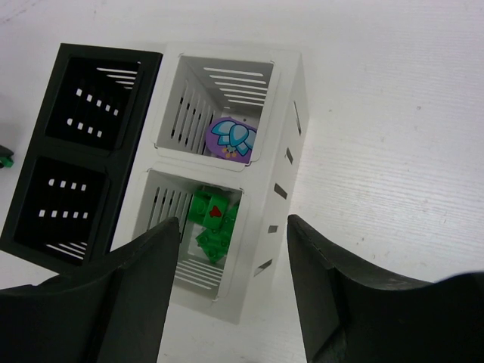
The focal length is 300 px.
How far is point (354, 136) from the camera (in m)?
0.313
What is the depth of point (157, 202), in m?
0.242
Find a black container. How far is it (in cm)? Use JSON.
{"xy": [61, 221], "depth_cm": 29.3}
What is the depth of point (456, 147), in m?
0.286
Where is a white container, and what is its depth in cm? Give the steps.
Pixel: (174, 165)
Opposite edges: (181, 304), (248, 48)
Size in the image = √((248 - 181)² + (304 - 48)²) = 265 px
Actual size ≈ 18.5 cm
Distance = focal length × actual size / size in the image = 300 × 18.5 / 265 = 20.9 cm
